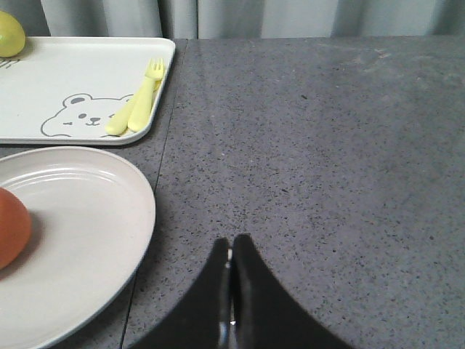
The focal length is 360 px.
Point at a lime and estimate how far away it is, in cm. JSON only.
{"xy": [11, 32], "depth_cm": 51.9}
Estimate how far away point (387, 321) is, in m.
0.248
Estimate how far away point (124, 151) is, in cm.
38.7
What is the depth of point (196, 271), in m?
0.277
